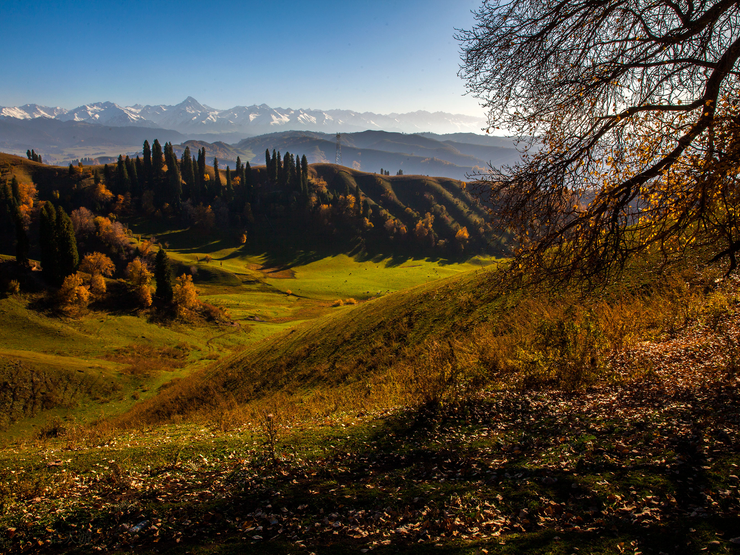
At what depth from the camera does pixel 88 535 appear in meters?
7.33

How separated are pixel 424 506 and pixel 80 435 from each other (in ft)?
61.0

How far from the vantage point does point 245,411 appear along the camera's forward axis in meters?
22.9

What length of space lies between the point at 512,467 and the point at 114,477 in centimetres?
1100

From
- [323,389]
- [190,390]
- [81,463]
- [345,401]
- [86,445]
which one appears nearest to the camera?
[81,463]

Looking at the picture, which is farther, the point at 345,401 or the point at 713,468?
the point at 345,401

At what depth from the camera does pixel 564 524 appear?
22.0ft

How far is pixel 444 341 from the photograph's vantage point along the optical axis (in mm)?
25943

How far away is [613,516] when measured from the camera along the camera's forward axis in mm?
6709

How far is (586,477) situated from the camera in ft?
26.7

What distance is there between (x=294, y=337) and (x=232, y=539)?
38438mm

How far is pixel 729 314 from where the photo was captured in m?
16.0

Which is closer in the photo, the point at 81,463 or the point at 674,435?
the point at 674,435

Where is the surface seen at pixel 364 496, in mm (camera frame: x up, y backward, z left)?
(-5137, -8504, 143)

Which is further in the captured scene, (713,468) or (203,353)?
(203,353)

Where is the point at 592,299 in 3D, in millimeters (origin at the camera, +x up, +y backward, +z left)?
(-1356, -22983, -13882)

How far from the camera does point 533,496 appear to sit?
7751 millimetres

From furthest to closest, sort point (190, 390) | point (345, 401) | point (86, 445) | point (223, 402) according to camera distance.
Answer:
1. point (190, 390)
2. point (223, 402)
3. point (345, 401)
4. point (86, 445)

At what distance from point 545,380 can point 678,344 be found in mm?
5788

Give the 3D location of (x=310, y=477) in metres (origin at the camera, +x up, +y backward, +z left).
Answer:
(-5.50, -9.96, 1.65)

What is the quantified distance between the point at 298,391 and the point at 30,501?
64.4 ft

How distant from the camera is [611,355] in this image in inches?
631

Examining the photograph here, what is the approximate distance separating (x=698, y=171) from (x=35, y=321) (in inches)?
3832
